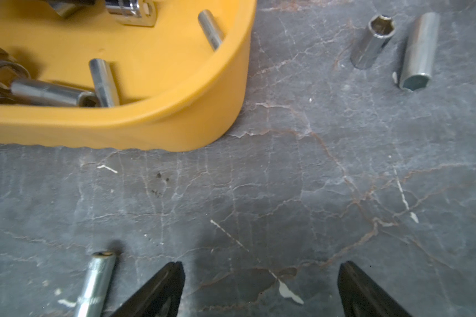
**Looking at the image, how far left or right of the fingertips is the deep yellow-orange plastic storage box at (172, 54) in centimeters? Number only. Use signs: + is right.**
-6.6

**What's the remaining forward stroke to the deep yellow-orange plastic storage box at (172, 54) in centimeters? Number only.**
9.5

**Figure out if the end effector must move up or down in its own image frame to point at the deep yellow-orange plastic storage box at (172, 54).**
up

